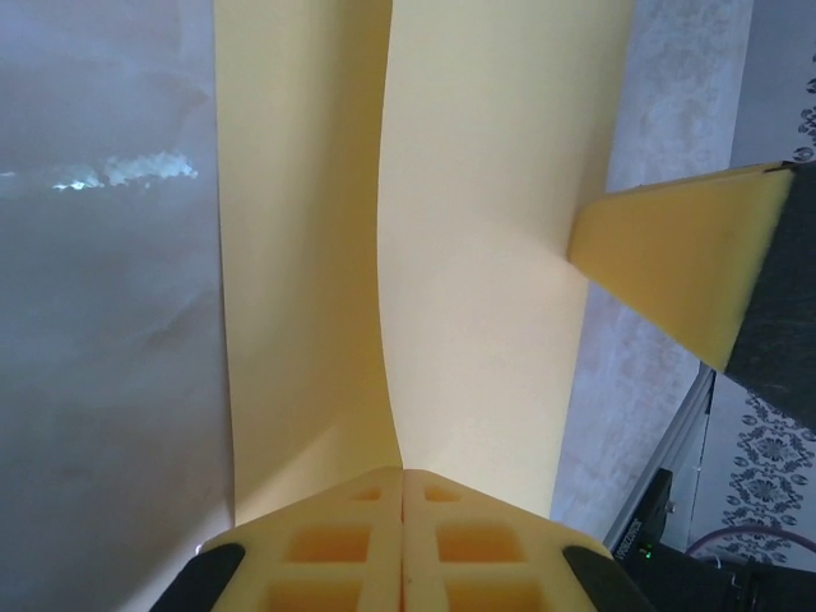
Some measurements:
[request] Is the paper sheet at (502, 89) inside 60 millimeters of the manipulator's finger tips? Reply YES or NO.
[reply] NO
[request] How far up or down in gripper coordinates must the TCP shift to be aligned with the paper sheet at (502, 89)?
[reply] up: 66 millimeters
